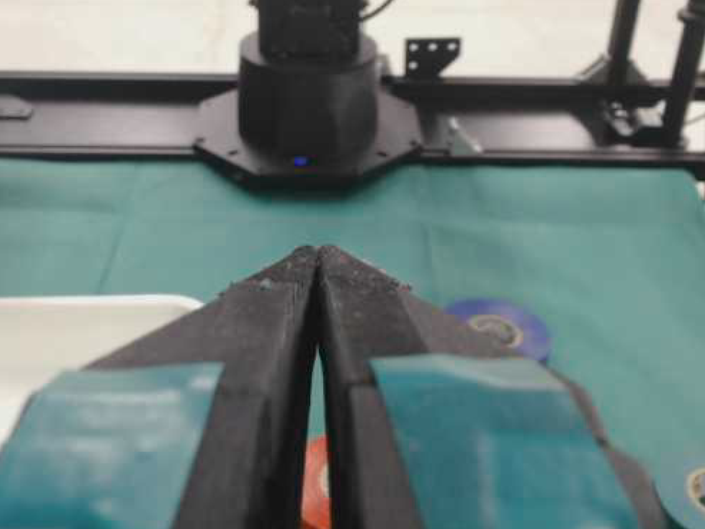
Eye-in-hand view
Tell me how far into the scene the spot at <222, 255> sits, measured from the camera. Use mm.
Approx. 710 millimeters.
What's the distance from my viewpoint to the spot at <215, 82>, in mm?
Approx. 934 millimeters.
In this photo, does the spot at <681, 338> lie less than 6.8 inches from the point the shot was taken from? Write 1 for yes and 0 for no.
1
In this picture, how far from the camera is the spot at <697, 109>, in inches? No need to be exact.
Approx. 37 inches.
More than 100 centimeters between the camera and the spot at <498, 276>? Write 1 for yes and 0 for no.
0
